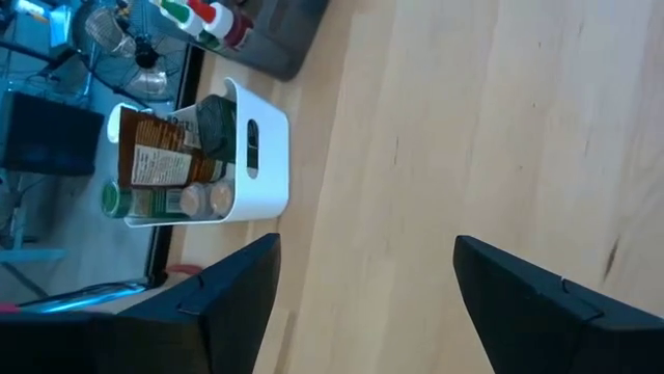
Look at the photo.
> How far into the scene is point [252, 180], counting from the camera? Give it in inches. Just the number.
12.4
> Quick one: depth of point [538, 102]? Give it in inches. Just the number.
9.9
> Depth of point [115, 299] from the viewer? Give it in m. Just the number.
0.360
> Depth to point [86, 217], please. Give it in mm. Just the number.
2450
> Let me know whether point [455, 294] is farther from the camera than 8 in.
Yes
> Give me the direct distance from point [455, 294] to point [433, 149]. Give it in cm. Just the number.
12.2
